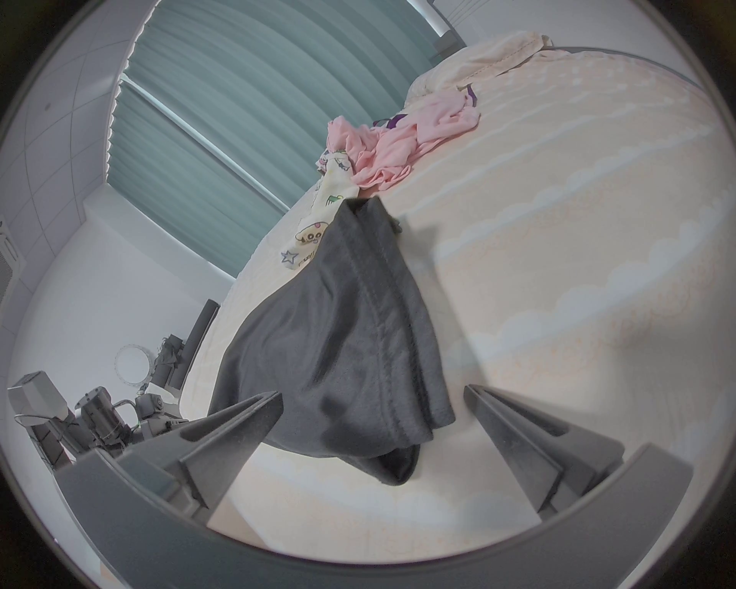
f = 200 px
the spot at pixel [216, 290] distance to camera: 2273 mm
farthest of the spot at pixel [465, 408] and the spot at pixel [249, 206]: the spot at pixel [249, 206]
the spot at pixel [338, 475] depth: 94 mm
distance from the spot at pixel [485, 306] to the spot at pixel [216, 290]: 3023 mm
